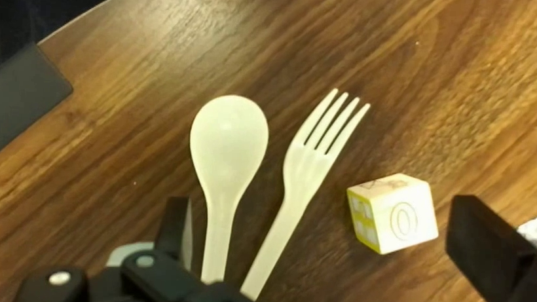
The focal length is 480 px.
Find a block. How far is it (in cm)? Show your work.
Location: (389, 202)
Opposite edges: (354, 224), (432, 202)
Size in the image = sqrt((432 - 354)^2 + (224 - 202)^2) = 81 px
Actual size ≈ 4.0 cm
Distance from the camera = focal length * actual size / size in the image = 480 * 4.0 / 81 = 23.7 cm
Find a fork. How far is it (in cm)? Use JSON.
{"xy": [311, 154], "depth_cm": 24.3}
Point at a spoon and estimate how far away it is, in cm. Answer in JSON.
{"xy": [230, 130], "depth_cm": 22.9}
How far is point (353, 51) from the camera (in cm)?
24.1
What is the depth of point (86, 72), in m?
0.221
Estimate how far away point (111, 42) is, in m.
0.220
